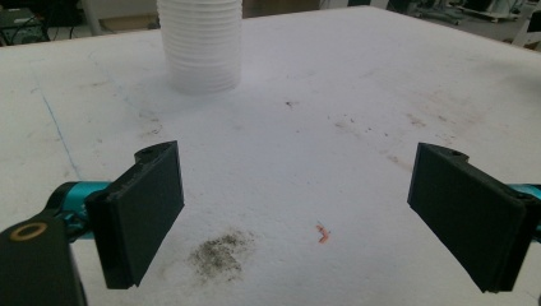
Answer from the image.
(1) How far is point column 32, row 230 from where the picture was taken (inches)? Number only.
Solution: 2.4
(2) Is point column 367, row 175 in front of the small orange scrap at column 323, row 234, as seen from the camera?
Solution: no
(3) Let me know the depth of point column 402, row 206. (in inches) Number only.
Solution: 6.6
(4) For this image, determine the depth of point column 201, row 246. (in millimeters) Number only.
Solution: 135
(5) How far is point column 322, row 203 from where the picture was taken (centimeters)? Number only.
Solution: 16.4
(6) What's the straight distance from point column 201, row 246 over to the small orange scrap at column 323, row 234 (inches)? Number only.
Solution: 2.5
